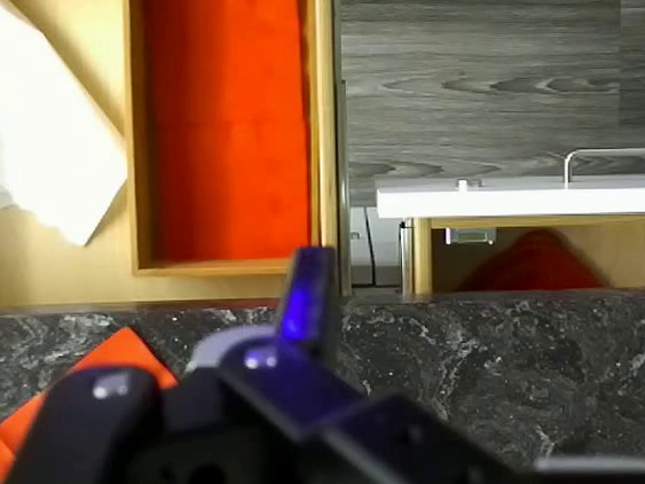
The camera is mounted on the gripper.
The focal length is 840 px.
Between the spot at pixel (391,359) and the spot at pixel (631,124), the one lying at greater depth is the spot at pixel (631,124).
The depth of the spot at pixel (143,241) is 72.0 cm.
The spot at pixel (127,343) is at a depth of 62.0 cm.
The vector from the spot at pixel (391,359) to the spot at pixel (631,124) has a length of 106.7 cm.
In the depth comparison of the spot at pixel (434,21) and the spot at pixel (282,216), the closer one is the spot at pixel (282,216).
The estimated depth of the spot at pixel (429,52) from the camera is 148.5 cm.
